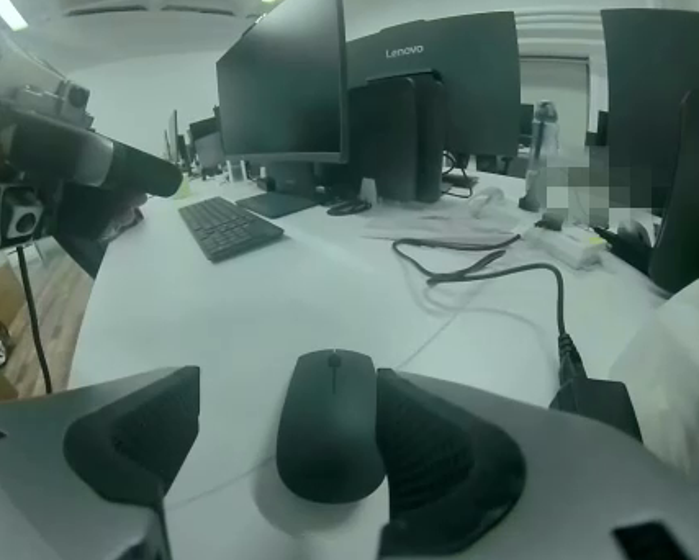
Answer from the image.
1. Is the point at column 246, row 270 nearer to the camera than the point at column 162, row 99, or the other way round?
The point at column 246, row 270, I think.
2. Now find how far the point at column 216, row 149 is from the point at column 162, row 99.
It's about 116.3 inches.
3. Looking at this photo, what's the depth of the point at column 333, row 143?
Estimated at 14.0 inches.
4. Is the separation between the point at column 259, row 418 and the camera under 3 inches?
no
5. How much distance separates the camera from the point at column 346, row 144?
Close to 13.8 inches.
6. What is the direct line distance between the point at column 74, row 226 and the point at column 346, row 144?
About 14.3 inches.
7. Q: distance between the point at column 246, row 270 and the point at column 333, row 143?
My estimate is 9.5 inches.
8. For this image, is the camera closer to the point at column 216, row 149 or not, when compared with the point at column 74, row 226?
no
